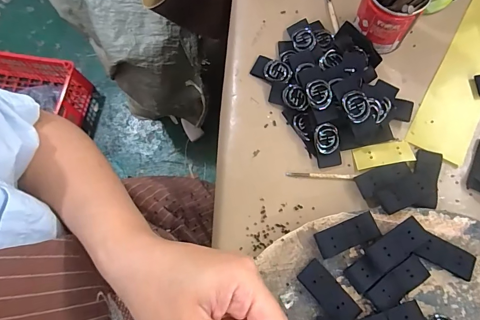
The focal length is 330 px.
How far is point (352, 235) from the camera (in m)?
0.320
